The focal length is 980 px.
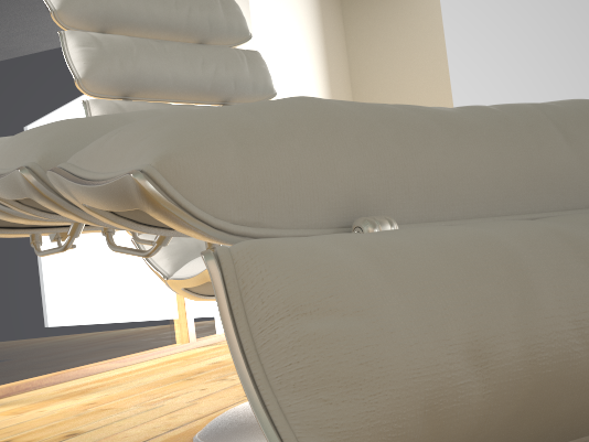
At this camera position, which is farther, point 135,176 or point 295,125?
point 295,125

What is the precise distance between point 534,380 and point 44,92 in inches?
132

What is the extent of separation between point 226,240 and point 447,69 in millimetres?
6904

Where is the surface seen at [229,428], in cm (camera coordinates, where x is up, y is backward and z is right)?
(-36, -171, -11)

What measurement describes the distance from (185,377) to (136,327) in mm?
1003

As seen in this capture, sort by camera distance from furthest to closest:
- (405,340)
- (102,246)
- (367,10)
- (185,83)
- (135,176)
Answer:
(367,10) → (102,246) → (185,83) → (135,176) → (405,340)

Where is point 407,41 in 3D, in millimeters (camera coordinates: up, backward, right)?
(1334, -7337, 835)

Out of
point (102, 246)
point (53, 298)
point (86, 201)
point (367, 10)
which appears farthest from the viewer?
point (367, 10)

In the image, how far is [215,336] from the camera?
4.75 m

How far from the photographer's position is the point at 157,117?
560 mm

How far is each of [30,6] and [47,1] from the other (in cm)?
174

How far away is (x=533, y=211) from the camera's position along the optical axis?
0.68 meters

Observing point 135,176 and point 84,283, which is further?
point 84,283

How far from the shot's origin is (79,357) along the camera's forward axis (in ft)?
11.8

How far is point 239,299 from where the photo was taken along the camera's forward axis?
444mm

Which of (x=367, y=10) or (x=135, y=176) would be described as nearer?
(x=135, y=176)

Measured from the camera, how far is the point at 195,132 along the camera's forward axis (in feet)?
1.75

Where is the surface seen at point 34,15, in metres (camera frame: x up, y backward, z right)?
(0.76, -3.60, -0.97)

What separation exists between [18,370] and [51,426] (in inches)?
40.8

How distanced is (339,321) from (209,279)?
1.24 m

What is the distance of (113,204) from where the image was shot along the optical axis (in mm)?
542

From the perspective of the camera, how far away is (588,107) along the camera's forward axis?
76 cm

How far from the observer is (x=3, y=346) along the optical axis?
124 inches
